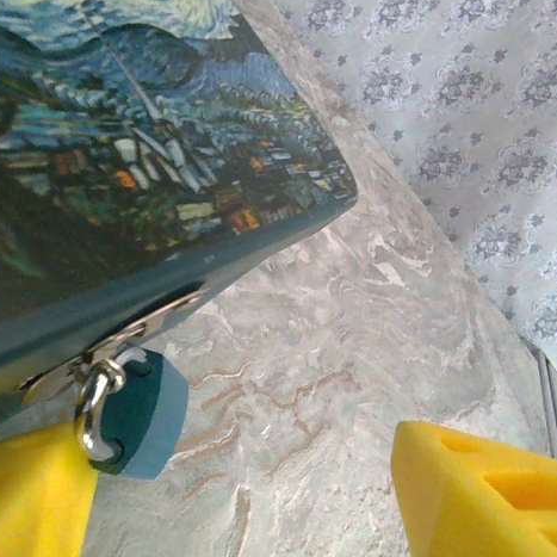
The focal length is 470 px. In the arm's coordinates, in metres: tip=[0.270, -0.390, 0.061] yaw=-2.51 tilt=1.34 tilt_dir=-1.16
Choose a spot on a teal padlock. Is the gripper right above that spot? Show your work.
Teal padlock: at (142, 414)
Going straight down, the gripper lands at: (126, 505)
Gap right in the image ~ -0.020 m, ignoring height (the point only appears right of the landing spot because of the viewpoint)
Gap up in the image ~ 0.003 m
Image right, in the arm's axes = (cos(yaw), sin(yaw)) = (cos(-2.51), sin(-2.51)) = (-0.807, -0.590)
Image up, in the arm's axes = (-sin(yaw), cos(yaw)) = (0.590, -0.807)
Move = gap right * image right + gap up * image up = -0.020 * (-0.807, -0.590) + 0.003 * (0.590, -0.807) = (0.018, 0.009) m
Target = tip + move = (0.270, -0.390) + (0.018, 0.009) = (0.288, -0.381) m
Length of the move = sqrt(0.018**2 + 0.009**2) = 0.02012 m
Lined up (within 0.02 m)? 0.02012 >= 0.02, so no
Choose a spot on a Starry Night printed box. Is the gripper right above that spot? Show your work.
Starry Night printed box: at (88, 163)
Going straight down, the gripper lands at: (126, 505)
Gap right in the image ~ -0.054 m
Gap up in the image ~ 0.005 m
Image right, in the arm's axes = (cos(yaw), sin(yaw)) = (cos(-2.51), sin(-2.51)) = (-0.807, -0.590)
Image up, in the arm's axes = (-sin(yaw), cos(yaw)) = (0.590, -0.807)
Move = gap right * image right + gap up * image up = -0.054 * (-0.807, -0.590) + 0.005 * (0.590, -0.807) = (0.047, 0.028) m
Target = tip + move = (0.270, -0.390) + (0.047, 0.028) = (0.317, -0.362) m
Length of the move = sqrt(0.047**2 + 0.028**2) = 0.055 m
Lined up (within 0.02 m)? 0.055 >= 0.02, so no
